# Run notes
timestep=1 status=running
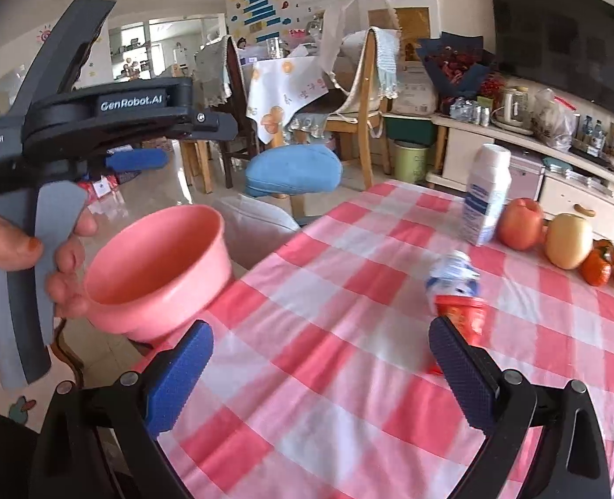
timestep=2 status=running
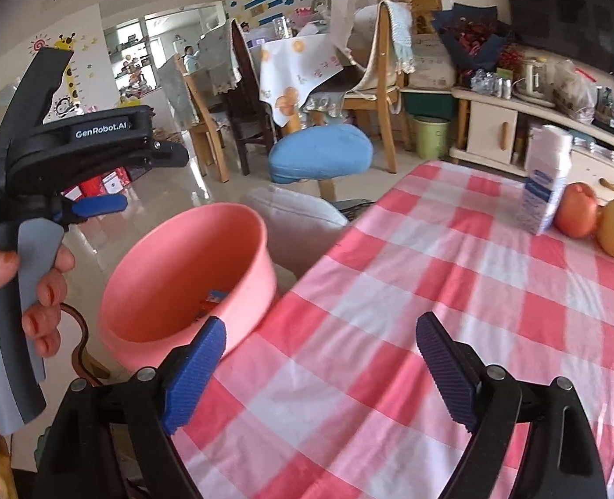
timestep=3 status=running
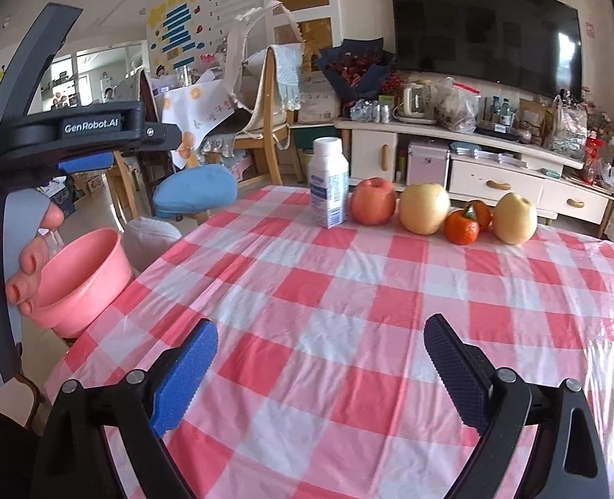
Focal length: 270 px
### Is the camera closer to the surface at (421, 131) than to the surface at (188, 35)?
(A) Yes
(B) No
A

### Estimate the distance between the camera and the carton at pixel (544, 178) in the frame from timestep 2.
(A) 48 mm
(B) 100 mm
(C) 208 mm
C

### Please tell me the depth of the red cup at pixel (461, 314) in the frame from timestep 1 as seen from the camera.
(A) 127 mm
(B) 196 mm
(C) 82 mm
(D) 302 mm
B

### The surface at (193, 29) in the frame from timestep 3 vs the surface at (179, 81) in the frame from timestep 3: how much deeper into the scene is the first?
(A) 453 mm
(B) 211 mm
A

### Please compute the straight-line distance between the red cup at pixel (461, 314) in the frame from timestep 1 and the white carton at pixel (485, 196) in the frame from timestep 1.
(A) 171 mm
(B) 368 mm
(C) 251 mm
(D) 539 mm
A

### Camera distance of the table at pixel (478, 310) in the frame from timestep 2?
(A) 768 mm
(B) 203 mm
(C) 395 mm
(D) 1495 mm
B

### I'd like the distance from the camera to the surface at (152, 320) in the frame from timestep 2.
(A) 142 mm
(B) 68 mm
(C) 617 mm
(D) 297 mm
D

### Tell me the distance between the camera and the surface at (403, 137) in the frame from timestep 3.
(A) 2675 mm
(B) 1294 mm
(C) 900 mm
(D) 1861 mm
B

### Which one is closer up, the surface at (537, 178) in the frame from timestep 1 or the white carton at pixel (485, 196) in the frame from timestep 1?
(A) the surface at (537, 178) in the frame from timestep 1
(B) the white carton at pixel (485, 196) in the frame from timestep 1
B

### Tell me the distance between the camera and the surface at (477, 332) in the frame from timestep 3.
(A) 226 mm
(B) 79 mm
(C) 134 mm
A

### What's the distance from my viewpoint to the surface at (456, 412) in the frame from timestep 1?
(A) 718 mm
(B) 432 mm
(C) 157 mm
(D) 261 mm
C

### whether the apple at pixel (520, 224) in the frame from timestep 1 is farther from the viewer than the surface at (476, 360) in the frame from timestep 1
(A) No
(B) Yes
B

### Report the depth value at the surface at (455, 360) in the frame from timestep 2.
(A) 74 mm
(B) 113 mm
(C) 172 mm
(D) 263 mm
A

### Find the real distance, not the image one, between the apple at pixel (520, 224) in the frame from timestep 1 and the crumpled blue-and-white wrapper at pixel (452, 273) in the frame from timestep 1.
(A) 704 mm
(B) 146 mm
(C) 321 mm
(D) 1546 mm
B

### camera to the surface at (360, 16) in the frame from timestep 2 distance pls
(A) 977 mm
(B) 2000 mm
A

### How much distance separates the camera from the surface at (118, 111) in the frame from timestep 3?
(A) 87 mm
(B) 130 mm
A

